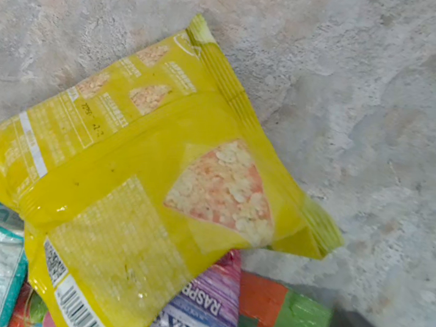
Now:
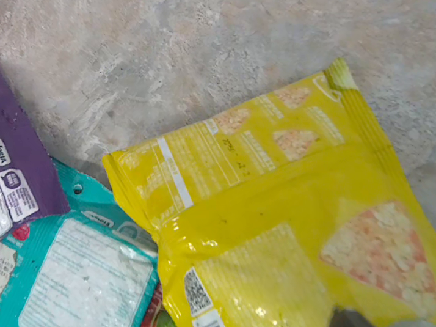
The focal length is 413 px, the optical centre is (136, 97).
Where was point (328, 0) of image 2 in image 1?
out of view
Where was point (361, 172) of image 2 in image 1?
[209, 117]
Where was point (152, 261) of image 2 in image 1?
[22, 240]
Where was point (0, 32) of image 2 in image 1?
out of view
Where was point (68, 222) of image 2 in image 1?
out of view
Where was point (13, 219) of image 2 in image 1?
out of view
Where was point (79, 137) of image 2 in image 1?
out of view
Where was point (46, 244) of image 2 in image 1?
out of view
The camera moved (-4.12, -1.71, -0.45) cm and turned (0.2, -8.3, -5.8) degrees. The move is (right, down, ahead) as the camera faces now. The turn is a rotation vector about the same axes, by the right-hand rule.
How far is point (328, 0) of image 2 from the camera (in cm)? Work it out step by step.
Match in image 1: out of view, so can't triangulate
Estimated depth: about 24.9 cm
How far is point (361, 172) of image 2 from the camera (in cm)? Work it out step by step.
Match in image 1: (209, 117)
Lens distortion: small, but non-square pixels can throw off triangulation
Estimated depth: about 17.7 cm
